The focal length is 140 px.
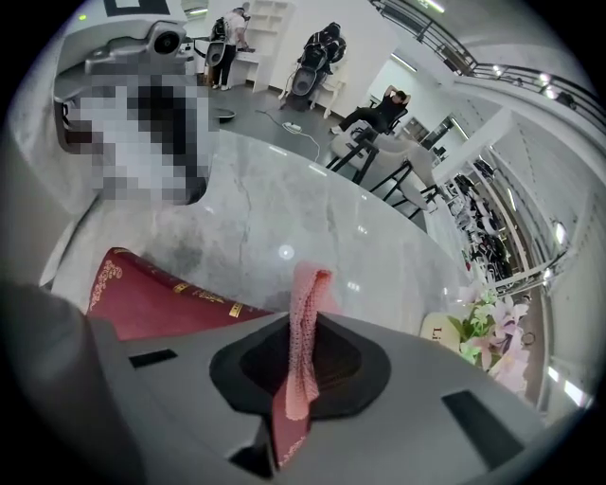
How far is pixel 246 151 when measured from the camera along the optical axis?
0.720 ft

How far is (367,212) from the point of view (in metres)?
0.263

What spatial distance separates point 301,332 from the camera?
0.084m

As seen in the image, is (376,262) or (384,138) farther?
(384,138)

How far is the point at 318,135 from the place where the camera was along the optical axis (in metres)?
1.817

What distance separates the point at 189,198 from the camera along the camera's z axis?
7.2 cm

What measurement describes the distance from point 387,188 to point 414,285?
79.56 inches

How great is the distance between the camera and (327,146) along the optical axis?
5.807 feet

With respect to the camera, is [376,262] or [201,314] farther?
[376,262]

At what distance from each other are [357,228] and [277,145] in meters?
1.656

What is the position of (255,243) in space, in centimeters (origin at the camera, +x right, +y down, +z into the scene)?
(-6.1, 0.4, 16.5)

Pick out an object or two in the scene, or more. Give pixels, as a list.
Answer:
- pink mesh-knit cloth (308, 284)

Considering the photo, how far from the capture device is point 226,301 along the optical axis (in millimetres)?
105

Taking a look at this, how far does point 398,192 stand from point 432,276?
2.057 metres

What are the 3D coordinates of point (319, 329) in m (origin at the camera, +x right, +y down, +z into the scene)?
(0.009, 0.058, 0.085)

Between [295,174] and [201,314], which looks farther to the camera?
[295,174]

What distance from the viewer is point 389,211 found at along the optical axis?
0.297 meters

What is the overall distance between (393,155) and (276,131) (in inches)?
57.97
